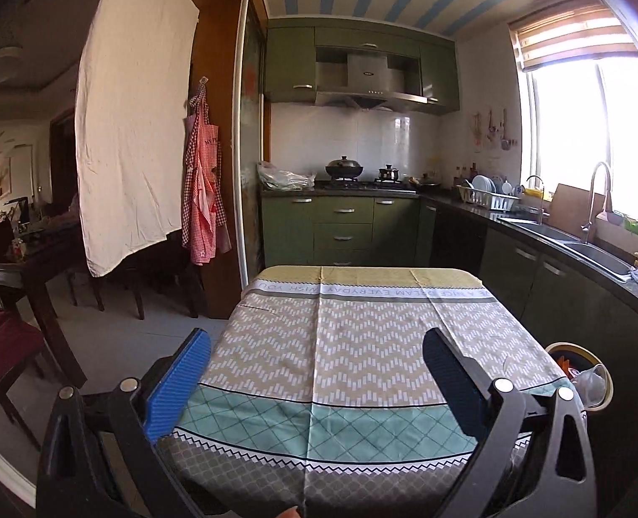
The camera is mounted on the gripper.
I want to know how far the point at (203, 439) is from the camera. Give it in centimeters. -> 22.2 centimeters
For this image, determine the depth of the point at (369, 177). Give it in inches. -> 94.5 inches
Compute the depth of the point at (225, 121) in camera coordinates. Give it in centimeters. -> 121.4 centimeters
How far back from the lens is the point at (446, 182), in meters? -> 2.210 meters
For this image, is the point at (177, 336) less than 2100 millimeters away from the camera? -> yes
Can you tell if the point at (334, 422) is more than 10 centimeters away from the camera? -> yes
